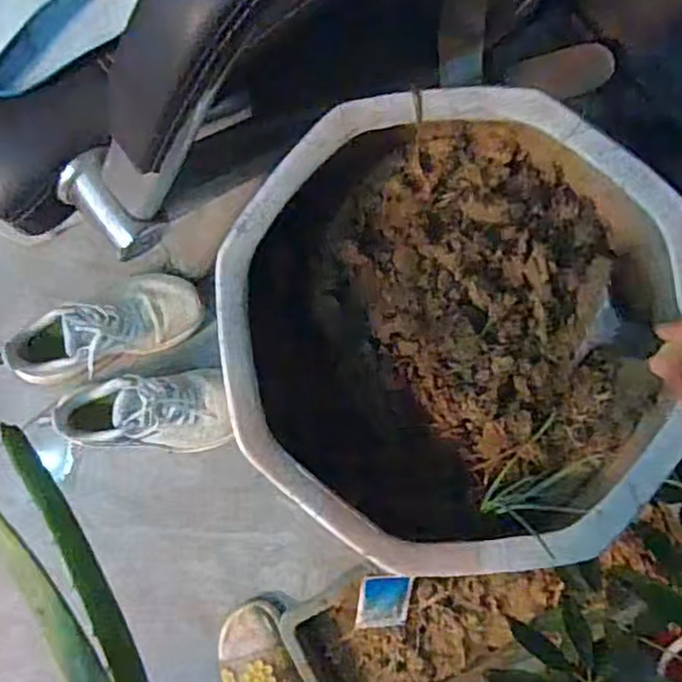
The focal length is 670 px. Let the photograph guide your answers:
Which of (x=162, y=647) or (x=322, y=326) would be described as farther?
(x=162, y=647)

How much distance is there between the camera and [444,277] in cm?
57.4

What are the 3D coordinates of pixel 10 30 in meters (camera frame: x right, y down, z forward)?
(-0.264, -0.248, 0.523)

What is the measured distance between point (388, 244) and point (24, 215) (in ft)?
1.06

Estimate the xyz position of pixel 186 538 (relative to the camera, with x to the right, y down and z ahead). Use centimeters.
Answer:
(-22.4, 28.6, 95.9)

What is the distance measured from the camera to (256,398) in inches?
20.06

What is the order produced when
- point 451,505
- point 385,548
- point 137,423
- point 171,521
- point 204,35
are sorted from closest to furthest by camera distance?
point 204,35, point 385,548, point 451,505, point 137,423, point 171,521

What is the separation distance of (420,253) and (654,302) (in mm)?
194

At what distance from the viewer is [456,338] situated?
0.58 metres

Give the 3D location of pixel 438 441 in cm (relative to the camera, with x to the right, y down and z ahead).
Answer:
(8.3, 8.6, 58.1)

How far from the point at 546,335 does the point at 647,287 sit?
89 millimetres

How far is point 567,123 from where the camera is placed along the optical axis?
521 mm

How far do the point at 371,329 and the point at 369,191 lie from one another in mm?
123

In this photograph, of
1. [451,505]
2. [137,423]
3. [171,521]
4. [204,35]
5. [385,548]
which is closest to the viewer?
[204,35]

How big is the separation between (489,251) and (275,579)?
60.1 cm

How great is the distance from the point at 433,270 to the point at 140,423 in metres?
0.47

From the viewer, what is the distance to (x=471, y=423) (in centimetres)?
57.7

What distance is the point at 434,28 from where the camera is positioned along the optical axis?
2.881 feet

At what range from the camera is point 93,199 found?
584 millimetres

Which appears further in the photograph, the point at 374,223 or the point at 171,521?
the point at 171,521

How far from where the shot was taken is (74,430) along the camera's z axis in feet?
2.84

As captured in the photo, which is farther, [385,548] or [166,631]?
[166,631]

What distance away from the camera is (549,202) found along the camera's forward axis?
23.46 inches
